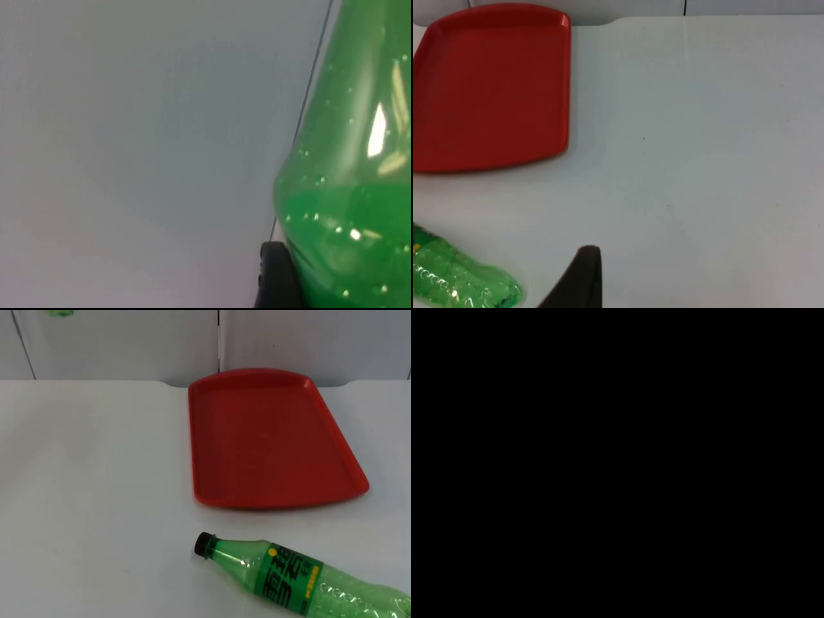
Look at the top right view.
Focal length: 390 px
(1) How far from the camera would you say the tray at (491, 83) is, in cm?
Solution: approx. 61.3 centimetres
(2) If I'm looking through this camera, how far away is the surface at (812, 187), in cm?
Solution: approx. 46.8 centimetres
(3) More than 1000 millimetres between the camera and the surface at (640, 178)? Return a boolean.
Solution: false
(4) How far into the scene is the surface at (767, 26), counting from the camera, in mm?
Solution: approx. 689 millimetres
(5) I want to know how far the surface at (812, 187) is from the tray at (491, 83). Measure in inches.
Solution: approx. 18.8 inches
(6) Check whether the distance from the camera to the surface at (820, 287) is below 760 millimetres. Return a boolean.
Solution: true
